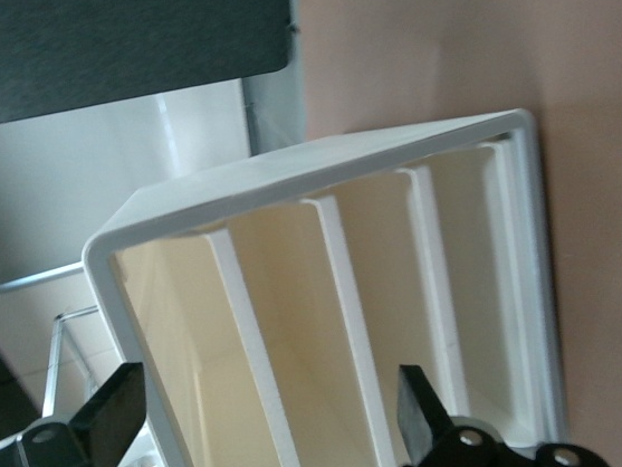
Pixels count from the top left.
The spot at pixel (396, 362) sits three hundred fifty-eight millimetres from the camera.
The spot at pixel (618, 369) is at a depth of two hundred ninety-five millimetres.
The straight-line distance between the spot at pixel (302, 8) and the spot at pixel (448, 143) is four hundred forty-five millimetres.
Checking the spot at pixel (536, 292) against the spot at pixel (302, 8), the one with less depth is the spot at pixel (536, 292).
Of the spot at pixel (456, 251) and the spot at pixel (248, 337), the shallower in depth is the spot at pixel (248, 337).
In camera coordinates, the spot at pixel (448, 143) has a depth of two hundred seventy-five millimetres.
